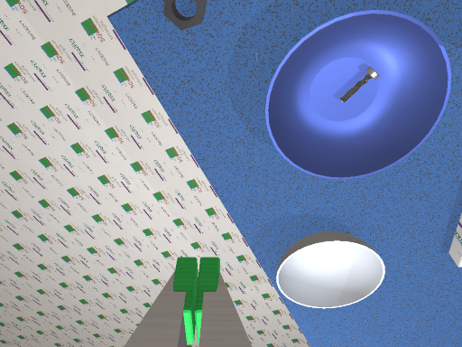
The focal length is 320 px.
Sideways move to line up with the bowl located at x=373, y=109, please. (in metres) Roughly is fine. 0.18 metres right
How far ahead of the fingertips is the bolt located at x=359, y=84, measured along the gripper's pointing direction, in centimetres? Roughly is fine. roughly 28 centimetres
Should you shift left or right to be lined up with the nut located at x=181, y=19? left
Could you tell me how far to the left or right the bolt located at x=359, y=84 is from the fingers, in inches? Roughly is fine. 6 inches right
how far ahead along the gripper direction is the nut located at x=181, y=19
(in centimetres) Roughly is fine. roughly 29 centimetres
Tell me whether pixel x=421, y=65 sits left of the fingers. no
